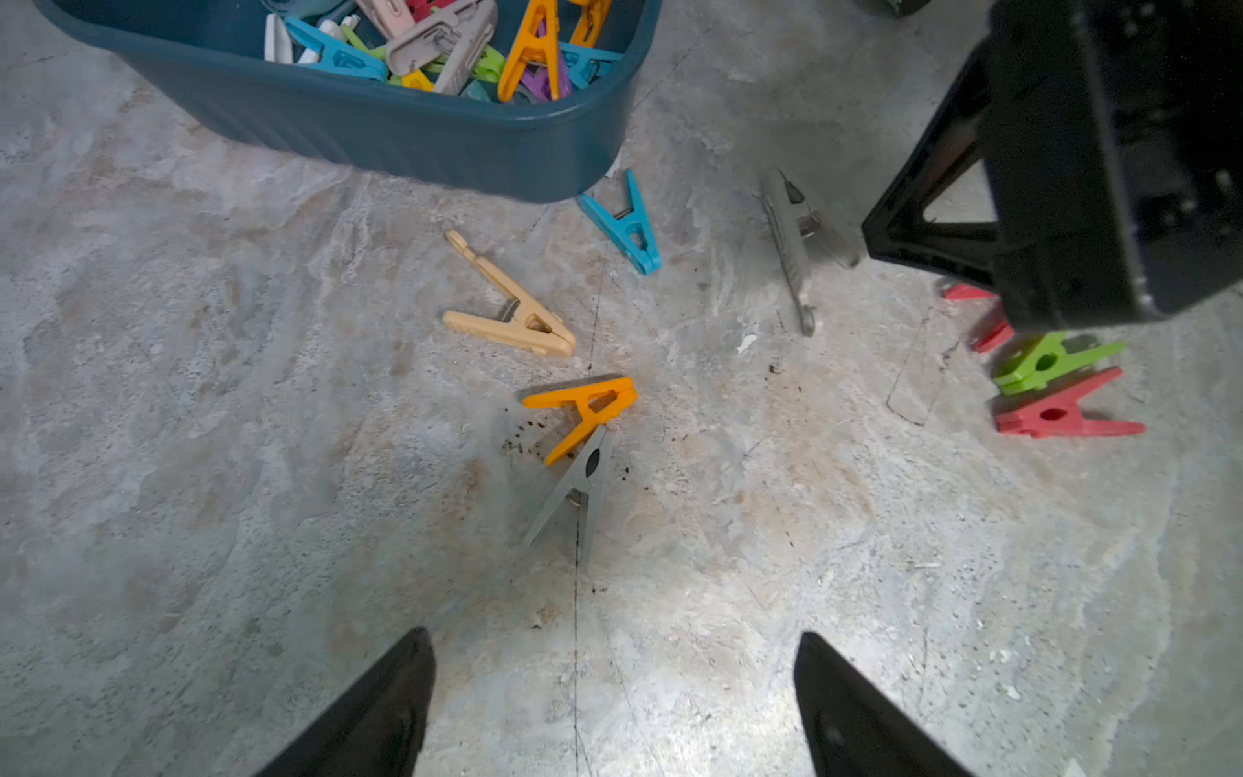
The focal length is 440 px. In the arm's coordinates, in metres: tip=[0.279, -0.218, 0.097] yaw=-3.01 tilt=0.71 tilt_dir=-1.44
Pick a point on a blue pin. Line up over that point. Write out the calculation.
Blue pin: pixel (632, 222)
Spot straight below the gripper: (613, 578)
Offset right in the picture ≈ 0.010 m
Offset up in the picture ≈ 0.148 m
Picture right, in the arm's axes = (cos(yaw), sin(yaw)) = (cos(-3.01), sin(-3.01)) = (-0.991, -0.131)
Picture up, in the arm's axes = (-sin(yaw), cos(yaw)) = (0.131, -0.991)
Move = offset right · picture right + offset up · picture up = 0.010 · (-0.991, -0.131) + 0.148 · (0.131, -0.991) = (0.009, -0.148) m
Target = tip + move = (0.279, -0.218) + (0.009, -0.148) = (0.288, -0.366) m
Length of the move = √(0.009² + (-0.148)²) = 0.148 m
Lined up before the move (within 0.02 m)? 0.148 ≥ 0.02, so no
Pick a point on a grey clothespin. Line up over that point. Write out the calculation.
Grey clothespin: pixel (589, 471)
Spot straight below the gripper: (613, 578)
Offset right in the picture ≈ -0.010 m
Offset up in the picture ≈ 0.041 m
Picture right, in the arm's axes = (cos(yaw), sin(yaw)) = (cos(-3.01), sin(-3.01)) = (-0.991, -0.131)
Picture up, in the arm's axes = (-sin(yaw), cos(yaw)) = (0.131, -0.991)
Move = offset right · picture right + offset up · picture up = -0.010 · (-0.991, -0.131) + 0.041 · (0.131, -0.991) = (0.015, -0.039) m
Target = tip + move = (0.279, -0.218) + (0.015, -0.039) = (0.294, -0.257) m
Length of the move = √(0.015² + (-0.039)²) = 0.042 m
Lined up before the move (within 0.02 m)? 0.042 ≥ 0.02, so no
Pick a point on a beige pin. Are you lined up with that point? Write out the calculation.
Beige pin: pixel (528, 327)
Spot straight below the gripper: (613, 578)
Offset right in the picture ≈ -0.038 m
Offset up in the picture ≈ 0.100 m
Picture right, in the arm's axes = (cos(yaw), sin(yaw)) = (cos(-3.01), sin(-3.01)) = (-0.991, -0.131)
Picture up, in the arm's axes = (-sin(yaw), cos(yaw)) = (0.131, -0.991)
Move = offset right · picture right + offset up · picture up = -0.038 · (-0.991, -0.131) + 0.100 · (0.131, -0.991) = (0.051, -0.094) m
Target = tip + move = (0.279, -0.218) + (0.051, -0.094) = (0.330, -0.312) m
Length of the move = √(0.051² + (-0.094)²) = 0.107 m
Lined up (within 0.02 m)? 0.107 ≥ 0.02, so no
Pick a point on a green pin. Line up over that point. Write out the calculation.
Green pin: pixel (1042, 362)
Spot straight below the gripper: (613, 578)
Offset right in the picture ≈ 0.192 m
Offset up in the picture ≈ 0.085 m
Picture right, in the arm's axes = (cos(yaw), sin(yaw)) = (cos(-3.01), sin(-3.01)) = (-0.991, -0.131)
Picture up, in the arm's axes = (-sin(yaw), cos(yaw)) = (0.131, -0.991)
Move = offset right · picture right + offset up · picture up = 0.192 · (-0.991, -0.131) + 0.085 · (0.131, -0.991) = (-0.179, -0.109) m
Target = tip + move = (0.279, -0.218) + (-0.179, -0.109) = (0.100, -0.327) m
Length of the move = √((-0.179)² + (-0.109)²) = 0.210 m
Lined up before the move (within 0.02 m)? 0.210 ≥ 0.02, so no
